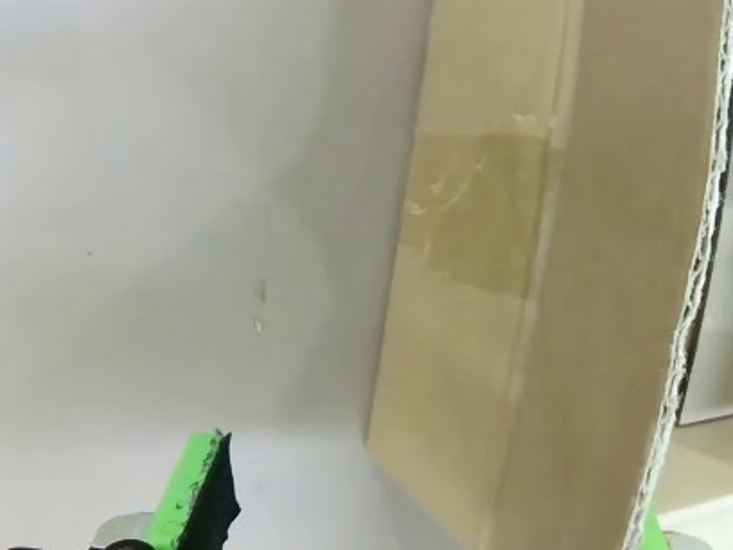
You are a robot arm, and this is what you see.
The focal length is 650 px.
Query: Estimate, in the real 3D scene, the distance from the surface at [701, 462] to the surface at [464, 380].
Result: about 21.5cm
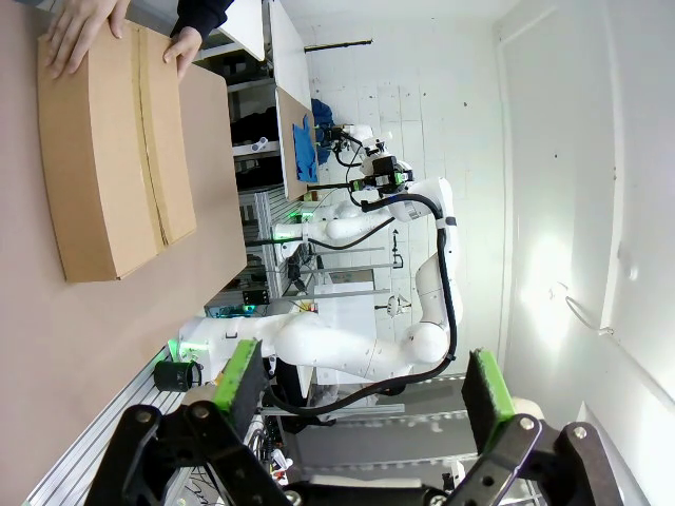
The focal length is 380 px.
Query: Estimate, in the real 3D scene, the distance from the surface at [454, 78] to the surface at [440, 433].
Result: about 322.5cm
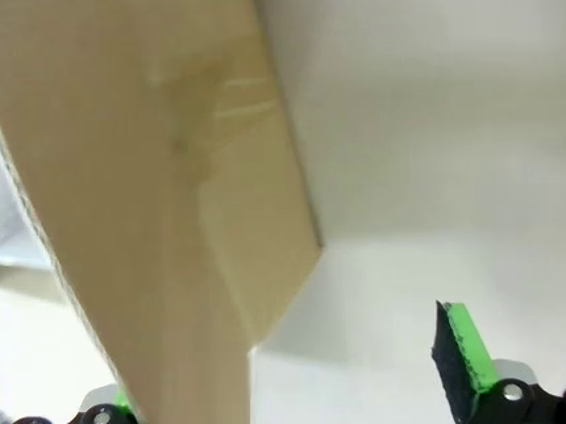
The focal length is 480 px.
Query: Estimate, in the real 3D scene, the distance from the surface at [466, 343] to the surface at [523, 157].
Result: about 15.0cm
